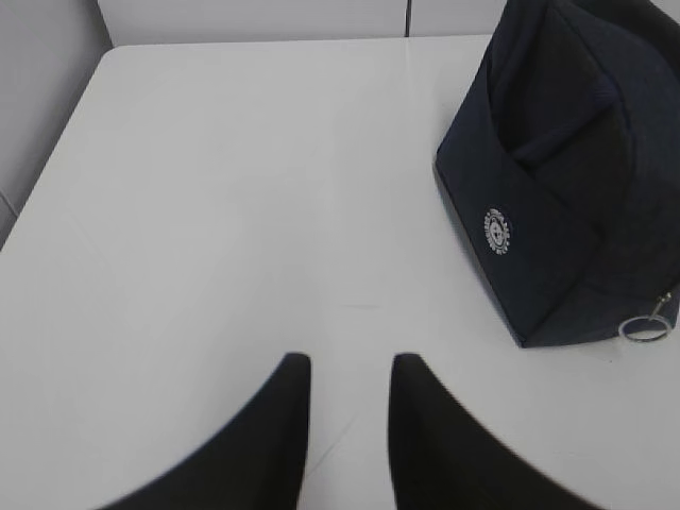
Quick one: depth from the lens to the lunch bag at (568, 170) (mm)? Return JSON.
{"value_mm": 311}

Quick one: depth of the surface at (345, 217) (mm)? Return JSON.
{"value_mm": 472}

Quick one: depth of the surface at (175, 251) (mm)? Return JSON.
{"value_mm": 447}

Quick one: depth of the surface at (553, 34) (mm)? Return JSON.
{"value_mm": 340}

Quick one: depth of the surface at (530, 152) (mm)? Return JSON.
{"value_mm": 342}

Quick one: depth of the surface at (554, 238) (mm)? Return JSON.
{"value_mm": 325}

